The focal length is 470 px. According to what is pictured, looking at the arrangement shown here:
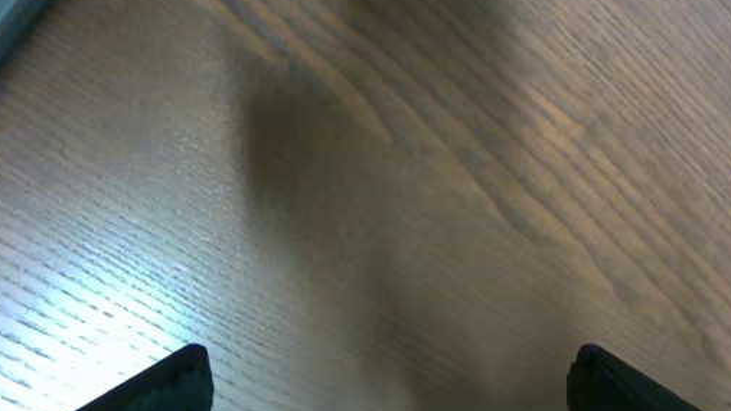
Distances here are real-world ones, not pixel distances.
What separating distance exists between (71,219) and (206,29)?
0.10 metres

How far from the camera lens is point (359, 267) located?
8.98 inches

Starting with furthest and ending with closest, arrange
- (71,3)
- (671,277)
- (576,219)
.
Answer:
1. (671,277)
2. (576,219)
3. (71,3)

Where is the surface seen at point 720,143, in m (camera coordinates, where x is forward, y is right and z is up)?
(0.285, 0.225, 0.039)

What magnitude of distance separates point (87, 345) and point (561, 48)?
27.1cm

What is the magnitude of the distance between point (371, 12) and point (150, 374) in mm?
190

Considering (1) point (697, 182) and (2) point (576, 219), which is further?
(1) point (697, 182)

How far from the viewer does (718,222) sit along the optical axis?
0.29m

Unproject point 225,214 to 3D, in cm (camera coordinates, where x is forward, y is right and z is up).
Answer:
(21.1, -6.2, -0.4)

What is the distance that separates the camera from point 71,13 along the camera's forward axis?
19.0 cm

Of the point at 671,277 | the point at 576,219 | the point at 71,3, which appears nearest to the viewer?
the point at 71,3

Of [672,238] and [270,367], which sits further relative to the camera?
[672,238]

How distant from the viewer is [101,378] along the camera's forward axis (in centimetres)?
20.2

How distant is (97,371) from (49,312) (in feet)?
0.10

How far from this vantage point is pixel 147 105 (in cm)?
20.0

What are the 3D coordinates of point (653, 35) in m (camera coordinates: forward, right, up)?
(0.267, 0.170, 0.100)

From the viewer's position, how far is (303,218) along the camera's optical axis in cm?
22.0

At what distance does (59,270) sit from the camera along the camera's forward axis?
0.640ft

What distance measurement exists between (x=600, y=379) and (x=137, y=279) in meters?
0.18

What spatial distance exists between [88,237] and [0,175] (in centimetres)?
3.9

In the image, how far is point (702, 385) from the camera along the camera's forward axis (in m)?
0.29

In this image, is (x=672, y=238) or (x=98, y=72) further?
(x=672, y=238)

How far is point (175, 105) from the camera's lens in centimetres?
20.3
